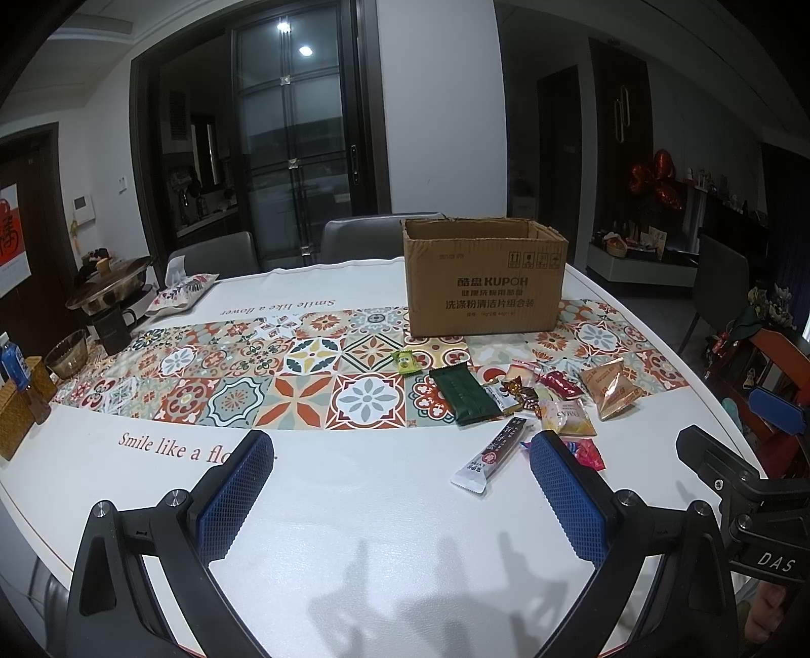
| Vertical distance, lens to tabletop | 25 centimeters |
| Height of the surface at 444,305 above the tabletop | 5 centimeters |
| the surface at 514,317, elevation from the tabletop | 3 centimeters |
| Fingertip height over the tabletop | 15 centimeters |
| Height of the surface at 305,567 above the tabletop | 0 centimeters |
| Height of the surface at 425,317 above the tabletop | 4 centimeters |
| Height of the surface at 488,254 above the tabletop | 13 centimeters |
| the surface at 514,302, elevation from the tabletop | 6 centimeters |
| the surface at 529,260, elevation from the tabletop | 12 centimeters |
